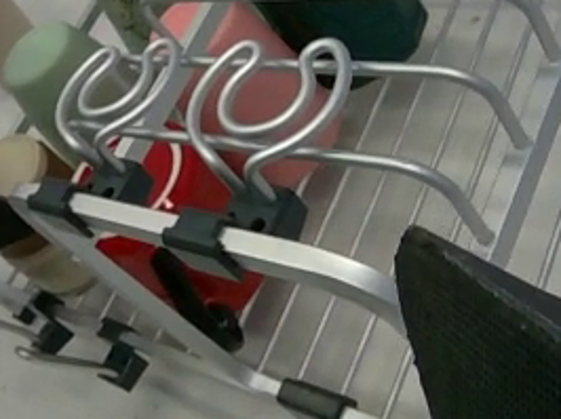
[INFO] farther from viewpoint the surface at [144, 300] vs the surface at [403, 226]: surface at [403, 226]
[INFO] viewer distance to the surface at [285, 306] (millimetres): 493
[INFO] 3D distance between the surface at [144, 300] and the surface at [403, 226] (millimetres): 205
[INFO] viewer distance to the surface at [519, 417] (millimetres): 105
[INFO] range to the surface at [76, 386] (millimetres): 538
[INFO] the surface at [294, 146] range from camera (millimetres): 212
[INFO] camera range to the surface at [64, 186] (millimetres): 247
